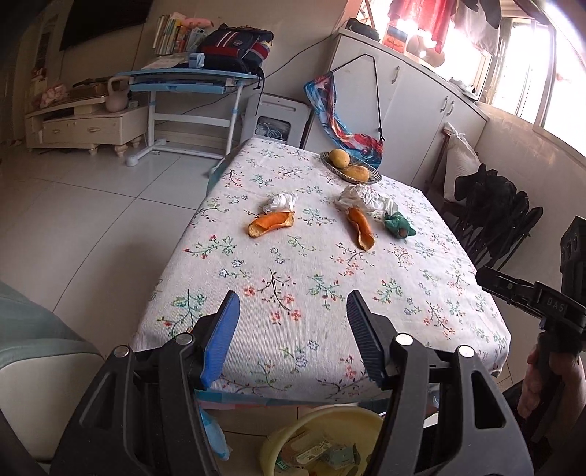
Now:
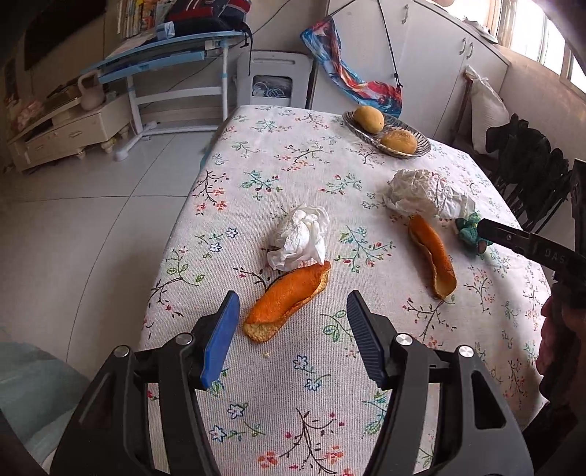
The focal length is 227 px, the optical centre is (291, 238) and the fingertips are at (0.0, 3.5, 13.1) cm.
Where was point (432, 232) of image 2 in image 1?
[360, 215]
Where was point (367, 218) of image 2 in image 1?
[321, 206]
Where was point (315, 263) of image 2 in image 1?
[286, 211]
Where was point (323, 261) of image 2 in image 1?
[290, 210]
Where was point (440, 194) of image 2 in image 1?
[368, 196]
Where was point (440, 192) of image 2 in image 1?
[368, 194]
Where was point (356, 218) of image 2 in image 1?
[314, 205]
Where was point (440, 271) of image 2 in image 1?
[363, 233]
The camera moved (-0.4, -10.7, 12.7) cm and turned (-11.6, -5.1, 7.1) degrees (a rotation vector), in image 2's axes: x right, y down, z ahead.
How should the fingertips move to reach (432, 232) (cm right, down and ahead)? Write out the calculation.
Match in image 1: (360, 215)
Lens distortion: significant, but it mostly cancels in the depth
Without the rotation = (360, 215) rotated by (11.6, 5.1, -7.1) degrees = (380, 155)
Disparity in y = 155 − 232 = -77 px
Pixels from centre = 155 − 238 = -83 px
Depth = (focal length × move down − pixels from centre × move ahead) / disparity = (227 × (-10.7) − (-83) × 12.7) / (-77) = (-2428.9 − (-1054.1)) / (-77) = -1374.8 / (-77) = 17.9 cm
Right of the camera ≈ 12.9 cm
Down from the camera ≈ -0.5 cm
Offset = (right, down, depth) − fingertips = (12.9, -0.5, 17.9) − (0.0, 3.5, 13.1) = (12.9, -4.0, 4.8) cm
Between the fingers? no
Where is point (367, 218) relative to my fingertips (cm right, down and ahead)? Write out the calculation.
Match in image 1: (321, 206)
Lens distortion: small
Without the rotation = (321, 206) rotated by (11.6, 5.1, -7.1) degrees = (337, 151)
Disparity in y = 151 − 218 = -67 px
Pixels from centre = 151 − 238 = -87 px
Depth = (focal length × move down − pixels from centre × move ahead) / disparity = (227 × (-10.7) − (-87) × 12.7) / (-67) = (-2428.9 − (-1104.9)) / (-67) = -1324 / (-67) = 19.8 cm
Right of the camera ≈ 6.9 cm
Down from the camera ≈ -1.8 cm
Offset = (right, down, depth) − fingertips = (6.9, -1.8, 19.8) − (0.0, 3.5, 13.1) = (6.9, -5.3, 6.7) cm
Between the fingers? no
